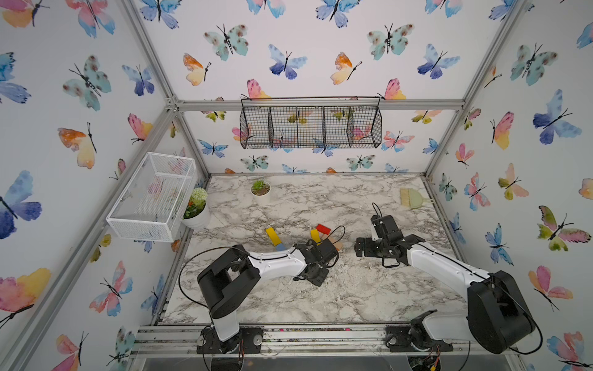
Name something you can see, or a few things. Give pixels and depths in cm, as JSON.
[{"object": "yellow block long", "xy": [276, 241], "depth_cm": 98.3}, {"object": "red block", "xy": [322, 228], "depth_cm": 103.2}, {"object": "aluminium front rail", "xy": [366, 338], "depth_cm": 76.4}, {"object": "small potted succulent", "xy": [260, 189], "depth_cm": 105.8}]
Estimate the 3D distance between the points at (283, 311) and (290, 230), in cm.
32.4
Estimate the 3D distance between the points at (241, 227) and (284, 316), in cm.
41.7
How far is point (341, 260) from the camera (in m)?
0.933
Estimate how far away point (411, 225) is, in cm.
103.9
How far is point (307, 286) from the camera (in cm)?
86.8
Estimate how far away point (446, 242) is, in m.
0.983
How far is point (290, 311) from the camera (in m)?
0.815
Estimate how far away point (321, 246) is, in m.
0.716
